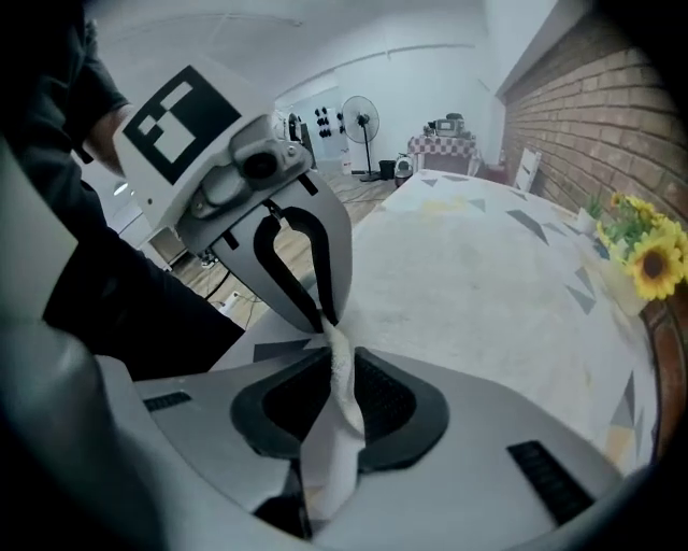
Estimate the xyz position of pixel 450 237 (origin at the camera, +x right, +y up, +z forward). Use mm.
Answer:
(159, 52, 216)

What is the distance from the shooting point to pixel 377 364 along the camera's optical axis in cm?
6.4

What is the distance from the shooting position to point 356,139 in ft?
8.36

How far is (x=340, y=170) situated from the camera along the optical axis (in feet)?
11.00

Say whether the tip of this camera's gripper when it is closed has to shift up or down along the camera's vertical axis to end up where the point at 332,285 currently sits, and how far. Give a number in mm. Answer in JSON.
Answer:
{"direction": "up", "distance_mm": 42}

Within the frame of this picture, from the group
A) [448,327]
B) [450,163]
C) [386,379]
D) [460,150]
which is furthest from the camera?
[450,163]

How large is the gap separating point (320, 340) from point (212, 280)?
201.3cm

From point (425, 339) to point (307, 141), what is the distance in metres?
4.39

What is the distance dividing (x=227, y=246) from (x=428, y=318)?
0.607 ft

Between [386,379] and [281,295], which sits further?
[281,295]

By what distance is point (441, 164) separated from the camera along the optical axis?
186.0 cm

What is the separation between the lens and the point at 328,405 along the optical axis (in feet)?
0.34

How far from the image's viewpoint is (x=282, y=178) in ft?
0.35

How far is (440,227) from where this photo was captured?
0.24 m

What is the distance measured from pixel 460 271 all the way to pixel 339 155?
3901 mm

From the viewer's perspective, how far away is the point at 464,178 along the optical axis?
0.40 metres

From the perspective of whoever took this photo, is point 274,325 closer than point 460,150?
Yes

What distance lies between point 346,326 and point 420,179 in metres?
0.47

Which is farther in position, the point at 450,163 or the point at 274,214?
the point at 450,163

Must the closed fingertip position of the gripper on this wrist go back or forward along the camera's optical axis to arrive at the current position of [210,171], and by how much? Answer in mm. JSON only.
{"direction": "back", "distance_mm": 21}

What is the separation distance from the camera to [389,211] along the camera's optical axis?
0.30 m

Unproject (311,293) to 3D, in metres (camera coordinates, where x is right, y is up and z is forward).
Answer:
(-0.039, -0.025, 0.185)

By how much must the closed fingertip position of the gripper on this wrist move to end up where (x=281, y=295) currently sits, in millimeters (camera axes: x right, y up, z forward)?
(-43, 35, 15)

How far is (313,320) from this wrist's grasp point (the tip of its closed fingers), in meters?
0.03

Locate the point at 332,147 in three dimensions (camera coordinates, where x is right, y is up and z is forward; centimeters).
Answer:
(-27.6, 272.7, 306.1)

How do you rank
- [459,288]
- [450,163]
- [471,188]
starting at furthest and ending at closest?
[450,163] → [471,188] → [459,288]

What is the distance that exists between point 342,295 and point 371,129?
132.50 inches
